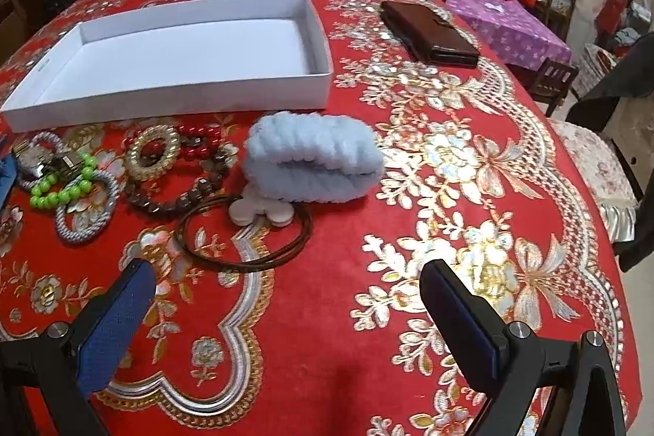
Assuming the scrunchie at pixel (315,157) and the brown wallet at pixel (428,37) were identical in real size, which would cover more pixels, the brown wallet at pixel (428,37) or the scrunchie at pixel (315,157)? the scrunchie
If fog creeps into the image from the bottom edge, which of the brown wallet at pixel (428,37) or the scrunchie at pixel (315,157) is swallowed first? the scrunchie
If the brown wallet at pixel (428,37) is the target, which direction of camera turn would worsen the aim, right or left? left
Moving the brown wallet at pixel (428,37) away from the photo's centre by pushing: which side is the pusher on, right or left? left
If you ran a tape measure from the lens to each object, which of the brown wallet at pixel (428,37) or the scrunchie at pixel (315,157) would give the larger reading? the brown wallet
